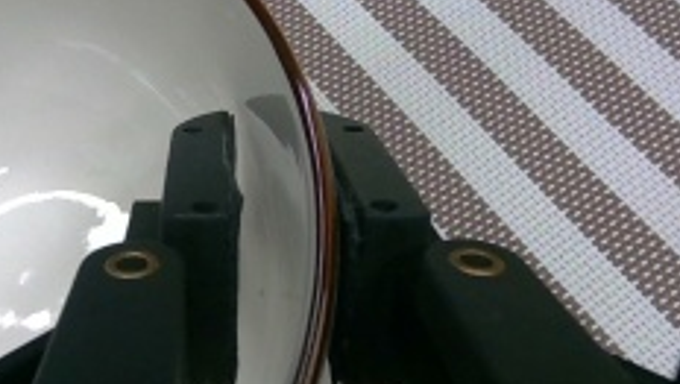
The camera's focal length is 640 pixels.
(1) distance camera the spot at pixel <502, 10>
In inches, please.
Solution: 6.5 inches
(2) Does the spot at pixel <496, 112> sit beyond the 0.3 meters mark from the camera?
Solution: no
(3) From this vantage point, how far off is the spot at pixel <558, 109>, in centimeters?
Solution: 15.5 centimeters
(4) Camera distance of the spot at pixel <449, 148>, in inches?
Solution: 6.0 inches
